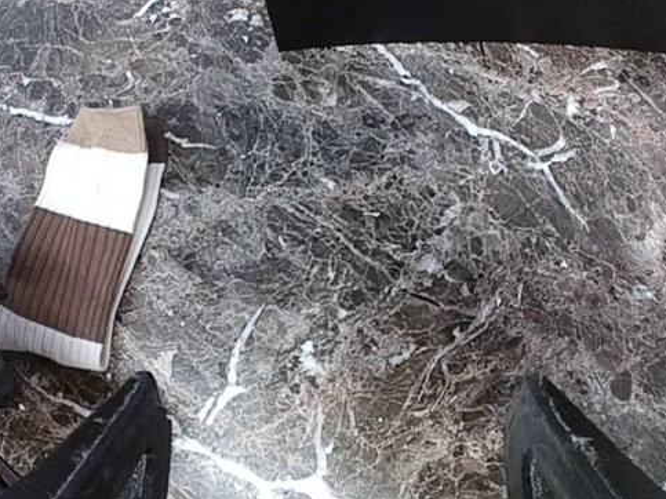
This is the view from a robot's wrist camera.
Where along the depth axis is point column 50, row 375, counting from the camera? (in mm) A rough figure will do.
242 mm or so.
From this vantage point, how far off is point column 502, row 42? (in mm) A rough figure will do.
Around 270 mm.
Compare point column 228, row 330 with point column 541, row 425: which one is closer to the camera?
Looks like point column 541, row 425.
